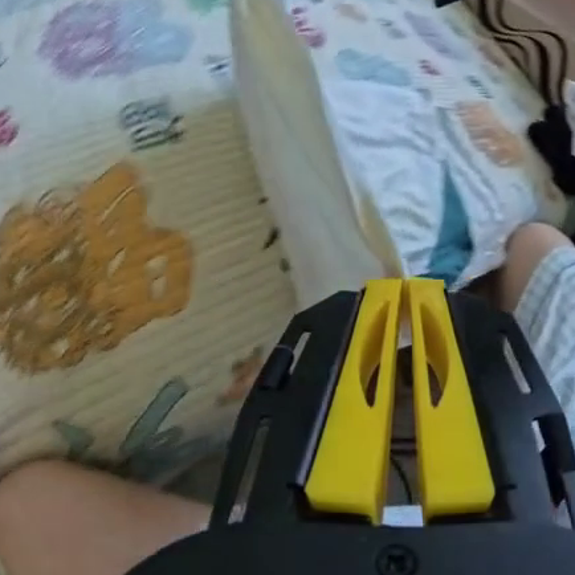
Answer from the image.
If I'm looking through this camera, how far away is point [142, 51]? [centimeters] about 31.9 centimeters
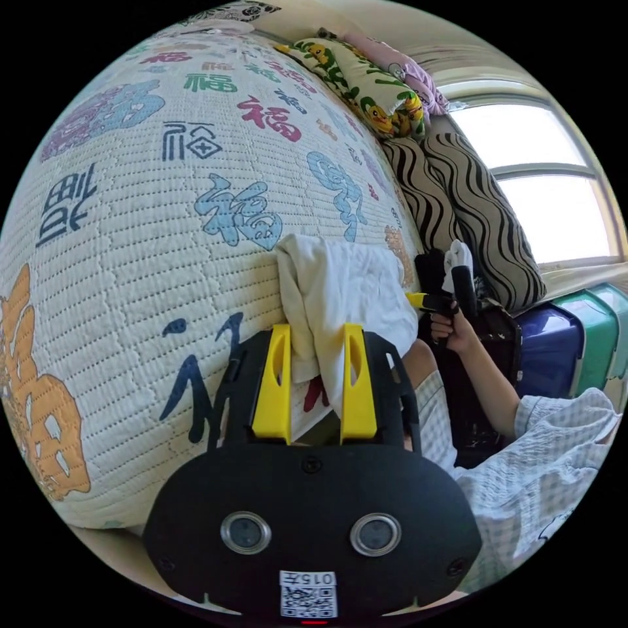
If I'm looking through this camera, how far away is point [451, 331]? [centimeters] about 30.4 centimeters
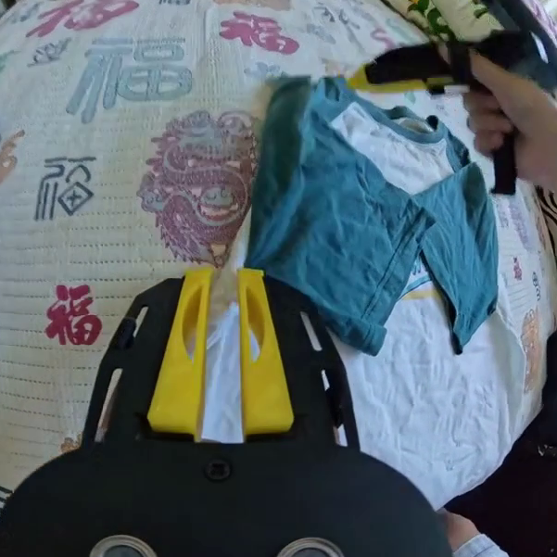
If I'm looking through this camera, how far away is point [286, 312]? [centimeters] about 9.6 centimeters
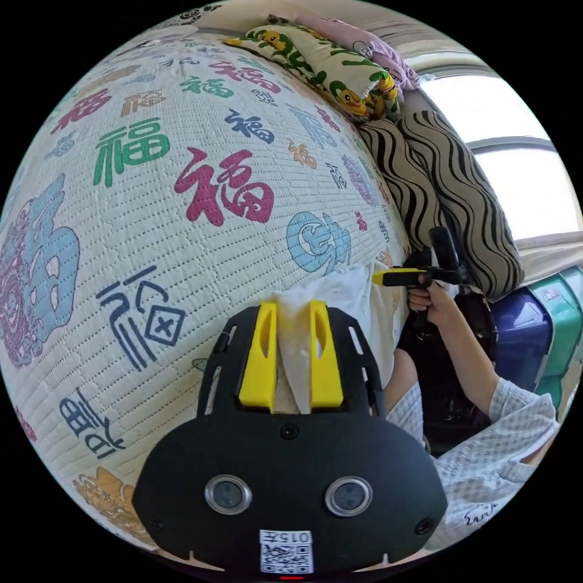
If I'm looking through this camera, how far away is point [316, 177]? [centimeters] about 20.9 centimeters
